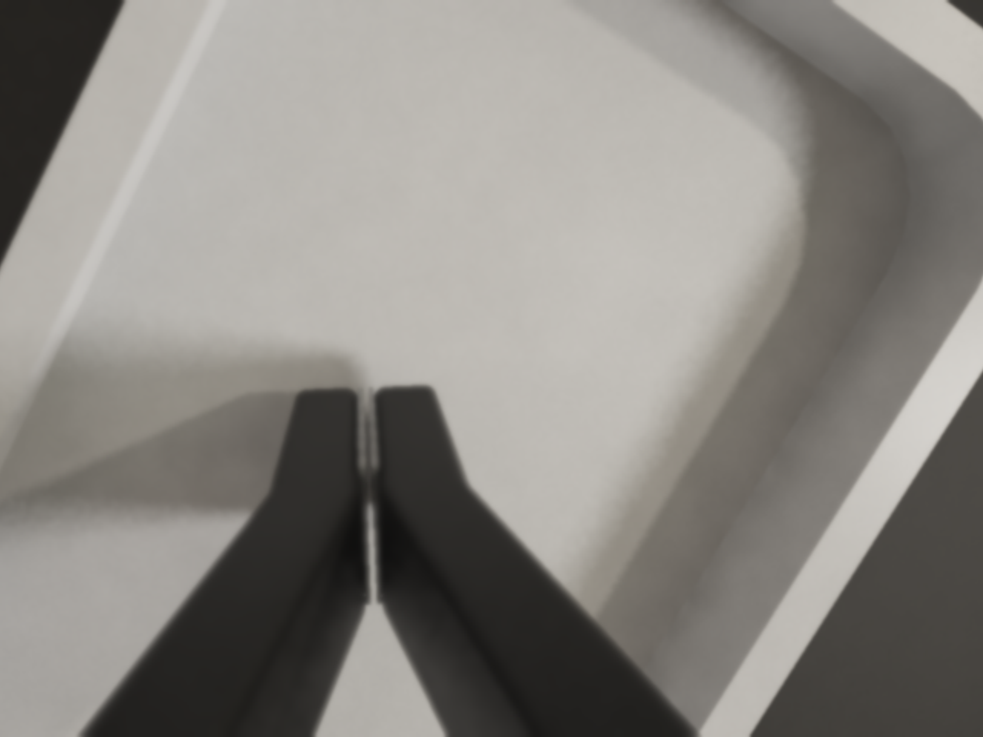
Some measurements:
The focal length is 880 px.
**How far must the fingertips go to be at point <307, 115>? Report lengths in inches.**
1.7

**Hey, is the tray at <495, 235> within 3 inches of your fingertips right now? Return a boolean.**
True

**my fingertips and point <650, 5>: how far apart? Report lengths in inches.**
2.7

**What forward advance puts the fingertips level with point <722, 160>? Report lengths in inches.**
0.8

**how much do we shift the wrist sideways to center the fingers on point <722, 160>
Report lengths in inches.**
1.9 right

